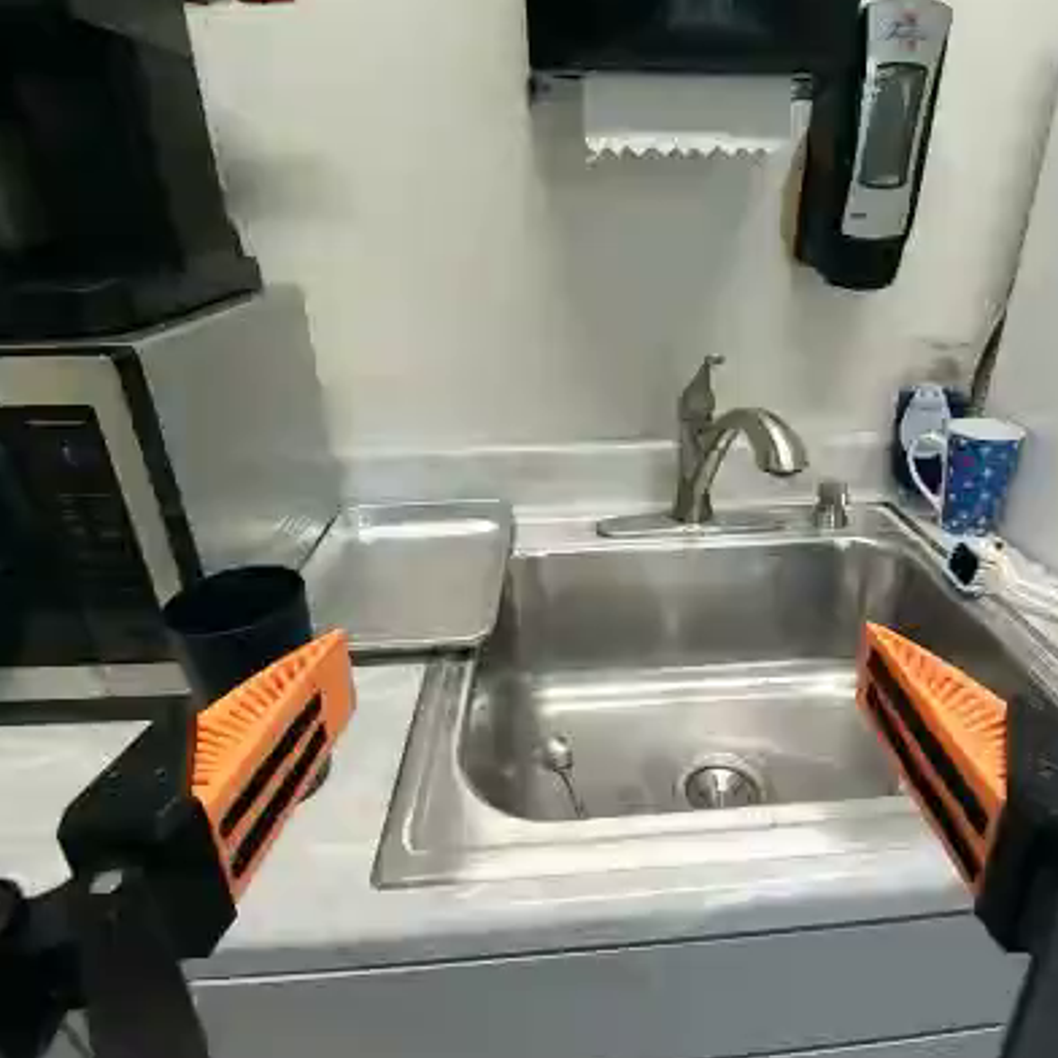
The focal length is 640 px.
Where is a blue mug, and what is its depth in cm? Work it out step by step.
Location: (981, 446)
Edge pixels: (945, 529), (972, 419)
Size in pixels = sqrt((972 - 945)**2 + (529 - 419)**2) = 113 px
Physical size ~ 14.9 cm
Distance = focal length * physical size / size in pixels = 640 * 14.9 / 113 = 84.4 cm
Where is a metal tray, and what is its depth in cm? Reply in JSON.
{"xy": [403, 573], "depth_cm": 77.3}
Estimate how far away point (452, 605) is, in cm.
71.0
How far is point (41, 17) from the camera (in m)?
0.414
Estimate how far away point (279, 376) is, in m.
0.696
